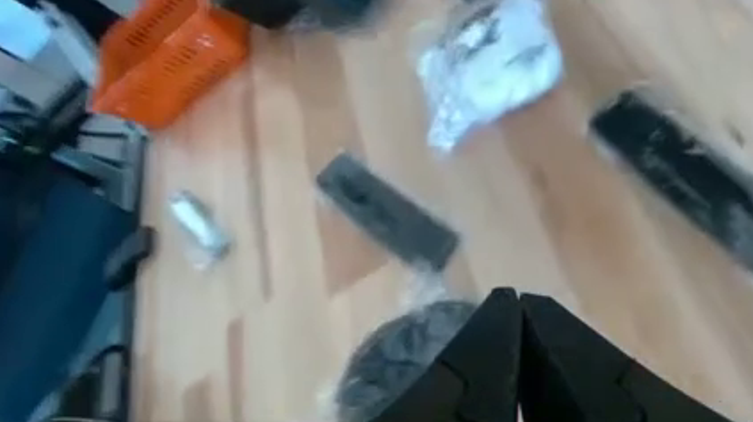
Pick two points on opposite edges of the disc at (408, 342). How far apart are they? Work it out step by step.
Real size ≈ 8.3 cm
Endpoints: (337, 413), (452, 299)
Size in pixels = √((452 - 337)² + (413 - 299)²) = 162 px
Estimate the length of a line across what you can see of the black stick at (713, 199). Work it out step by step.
Real size ≈ 3.0 cm
Endpoints: (696, 225), (737, 167)
Size in pixels = √((737 - 696)² + (225 - 167)²) = 71 px
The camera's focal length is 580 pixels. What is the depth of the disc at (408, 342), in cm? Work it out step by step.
Distance from the camera = focal length × real size / size in pixels = 580 × 8.3 / 162 = 29.7 cm
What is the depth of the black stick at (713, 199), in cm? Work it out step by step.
Distance from the camera = focal length × real size / size in pixels = 580 × 3.0 / 71 = 24.5 cm
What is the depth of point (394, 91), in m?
0.383
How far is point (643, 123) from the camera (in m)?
0.273
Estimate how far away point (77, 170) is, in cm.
141.0
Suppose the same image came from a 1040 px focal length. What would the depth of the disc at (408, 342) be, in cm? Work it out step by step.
Distance from the camera = focal length × real size / size in pixels = 1040 × 8.3 / 162 = 53.3 cm
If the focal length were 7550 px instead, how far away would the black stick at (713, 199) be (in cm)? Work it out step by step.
Distance from the camera = focal length × real size / size in pixels = 7550 × 3.0 / 71 = 319.0 cm
